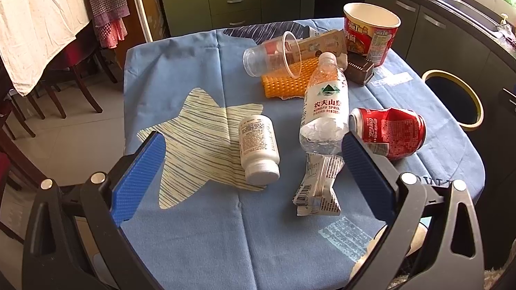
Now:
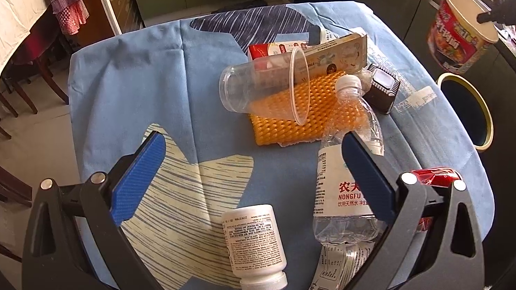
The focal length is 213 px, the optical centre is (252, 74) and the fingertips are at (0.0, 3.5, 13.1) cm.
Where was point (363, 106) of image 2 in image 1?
[334, 68]
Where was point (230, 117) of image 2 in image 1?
[249, 84]
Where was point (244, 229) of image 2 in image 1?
[252, 125]
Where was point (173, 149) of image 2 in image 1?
[208, 100]
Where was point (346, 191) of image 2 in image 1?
[318, 106]
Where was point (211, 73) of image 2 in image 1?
[237, 61]
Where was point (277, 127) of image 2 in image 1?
[279, 84]
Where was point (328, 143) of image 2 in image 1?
[309, 86]
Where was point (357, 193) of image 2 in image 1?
[325, 105]
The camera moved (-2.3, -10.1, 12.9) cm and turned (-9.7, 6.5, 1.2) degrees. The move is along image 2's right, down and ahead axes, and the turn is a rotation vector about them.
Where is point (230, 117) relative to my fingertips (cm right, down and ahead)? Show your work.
Match in image 1: (249, 84)
Lens distortion: small
Without the rotation = (249, 84) rotated by (9.7, -6.5, -1.2) degrees = (224, 48)
Shift in y = 48 - 117 = -69 px
Pixels from centre = 48 - 74 = -26 px
Depth = (focal length * move down - pixels from centre * move ahead) / shift = (213 * (-10.1) - (-26) * 12.9) / (-69) = (-2151.3 - (-335.4)) / (-69) = -1815.9 / (-69) = 26.3 cm
Right of the camera = (x - centre x) * depth / focal length = (230 - 252) * 26.3 / 213 = -2.7 cm
Down from the camera = (y - centre y) * depth / focal length = (117 - 74) * 26.3 / 213 = 5.3 cm
From the fingertips = (right, down, depth) - fingertips = (-2.7, 5.3, 26.3) - (0.0, 3.5, 13.1) = (-2.7, 1.8, 13.2) cm
Between the fingers? no
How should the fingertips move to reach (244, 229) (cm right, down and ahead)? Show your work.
Match in image 1: (252, 125)
Lens distortion: too large to triangulate
Depth: about 13.5 cm
Right of the camera: about -0.6 cm
Down from the camera: about 12.2 cm
From the fingertips = (right, down, depth) - fingertips = (-0.6, 12.2, 13.5) - (0.0, 3.5, 13.1) = (-0.6, 8.7, 0.4) cm
Between the fingers? no
